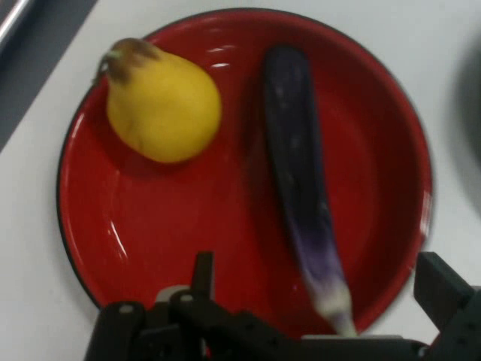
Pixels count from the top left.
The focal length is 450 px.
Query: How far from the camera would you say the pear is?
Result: Depth: 28.1 centimetres.
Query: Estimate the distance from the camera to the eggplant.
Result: The eggplant sits about 31.3 centimetres away.
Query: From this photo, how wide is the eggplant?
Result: I'd estimate 3.1 centimetres.
